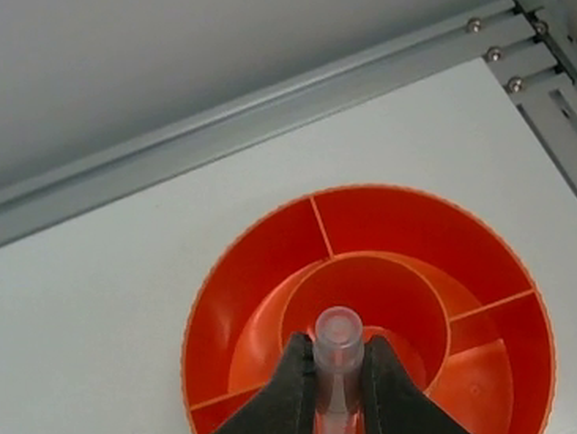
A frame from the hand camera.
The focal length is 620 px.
[request] Tell me which of point (576, 404) and point (125, 354) is more distant from the lens.
[reply] Point (125, 354)
[request] Tell me which of point (224, 71) and point (70, 8) is more distant from the lens.
[reply] Point (224, 71)
[request] Between point (327, 11) and point (456, 164), what's the distance in m?
[reply] ~0.137 m
[request] What's the camera depth reading for point (456, 164) in m?
[reply] ~0.378 m
[request] Report the point-to-point distance between point (224, 71) and point (125, 354). I need it in m.
[reply] ~0.199 m
[request] Estimate the distance that separates point (70, 8) and point (576, 404). I need it in m.
[reply] ~0.347 m
[request] At what distance from the camera does point (327, 11) appear in m?
[reply] ~0.421 m
